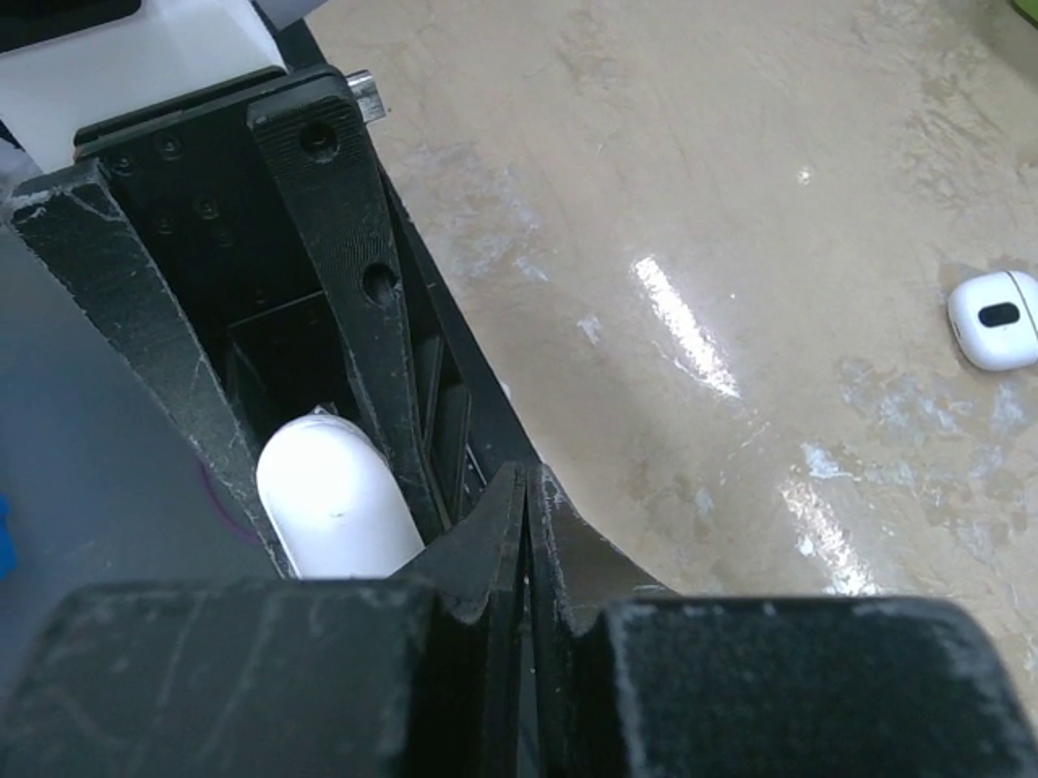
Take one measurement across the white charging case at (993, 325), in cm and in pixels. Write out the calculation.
True size ≈ 5.2 cm
Edge pixels: (993, 274), (993, 370)
Apparent size = 370 − 274 = 96 px
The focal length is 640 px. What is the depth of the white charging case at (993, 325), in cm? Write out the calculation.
Depth = focal length × true size / apparent size = 640 × 5.2 / 96 = 34.7 cm
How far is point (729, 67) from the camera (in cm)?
44.1
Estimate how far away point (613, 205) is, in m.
0.435
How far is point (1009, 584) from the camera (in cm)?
32.2
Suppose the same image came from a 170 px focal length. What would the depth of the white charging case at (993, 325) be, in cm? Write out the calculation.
Depth = focal length × true size / apparent size = 170 × 5.2 / 96 = 9.2 cm
